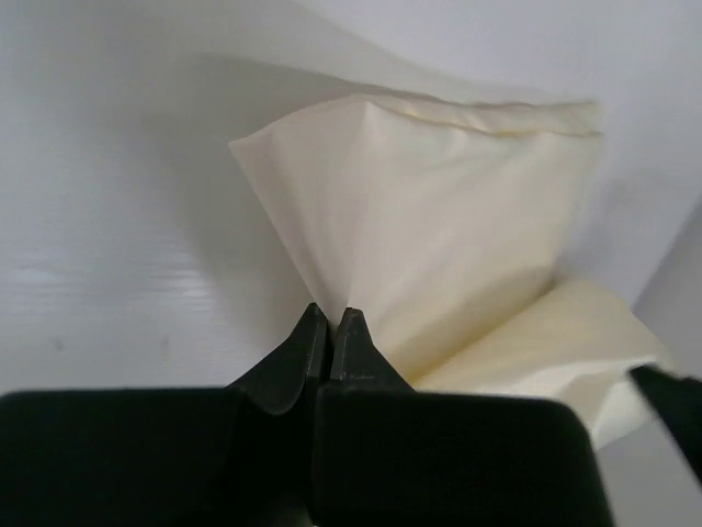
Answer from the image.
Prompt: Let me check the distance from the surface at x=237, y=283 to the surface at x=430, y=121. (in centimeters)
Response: 13.0 centimeters

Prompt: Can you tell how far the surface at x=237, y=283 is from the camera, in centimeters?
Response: 21.2 centimeters

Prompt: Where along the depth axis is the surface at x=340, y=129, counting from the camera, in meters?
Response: 0.198 meters

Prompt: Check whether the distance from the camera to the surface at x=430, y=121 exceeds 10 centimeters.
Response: yes

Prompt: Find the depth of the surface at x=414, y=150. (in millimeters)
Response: 226 millimeters

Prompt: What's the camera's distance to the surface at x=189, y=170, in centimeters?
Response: 17.1 centimeters

